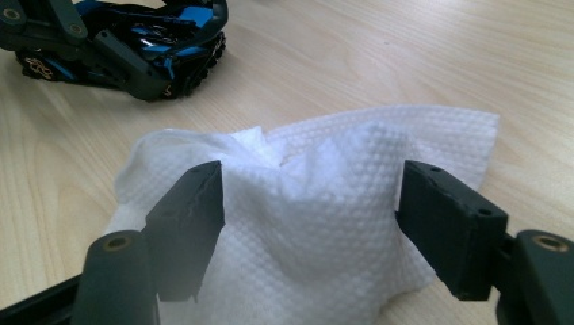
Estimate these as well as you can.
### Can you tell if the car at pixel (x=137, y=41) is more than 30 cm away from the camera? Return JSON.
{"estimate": false}

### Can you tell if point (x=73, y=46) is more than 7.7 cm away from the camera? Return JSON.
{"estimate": true}

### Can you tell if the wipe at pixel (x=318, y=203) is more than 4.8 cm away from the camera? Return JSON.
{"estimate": true}

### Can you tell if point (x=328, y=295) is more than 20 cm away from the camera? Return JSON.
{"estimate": false}

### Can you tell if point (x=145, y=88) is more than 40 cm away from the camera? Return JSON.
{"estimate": false}

